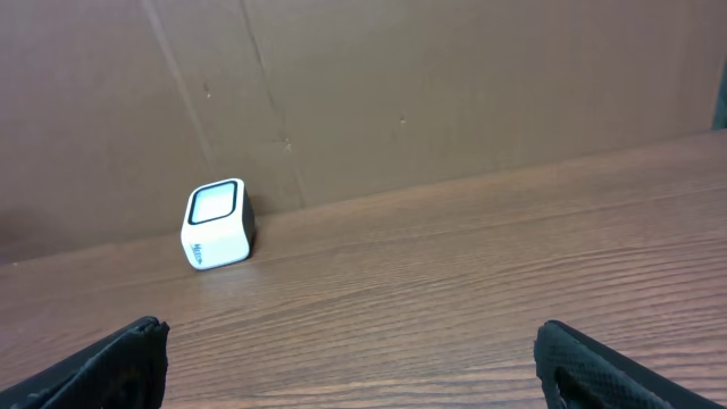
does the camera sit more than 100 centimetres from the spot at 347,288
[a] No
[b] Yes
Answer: a
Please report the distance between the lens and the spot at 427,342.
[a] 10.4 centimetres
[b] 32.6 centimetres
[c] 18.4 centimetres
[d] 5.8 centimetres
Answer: b
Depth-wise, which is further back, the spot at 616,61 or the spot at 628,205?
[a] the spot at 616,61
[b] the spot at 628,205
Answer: a
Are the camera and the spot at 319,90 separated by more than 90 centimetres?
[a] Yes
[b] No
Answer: b
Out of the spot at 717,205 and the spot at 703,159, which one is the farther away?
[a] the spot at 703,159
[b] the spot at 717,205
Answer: a
